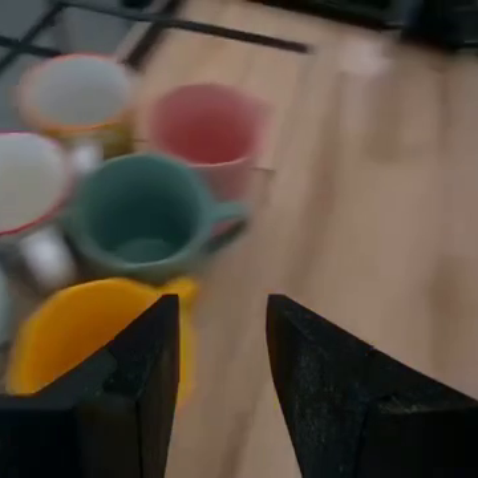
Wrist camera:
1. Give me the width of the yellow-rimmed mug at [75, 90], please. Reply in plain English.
Maybe 80 millimeters.
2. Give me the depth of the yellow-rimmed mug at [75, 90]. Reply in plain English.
323 millimeters.
